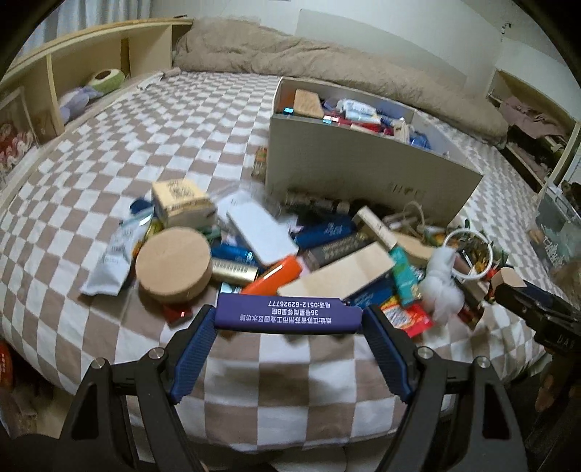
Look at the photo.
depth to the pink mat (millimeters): No pink mat in view
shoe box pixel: (363, 167)
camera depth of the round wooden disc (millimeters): 158
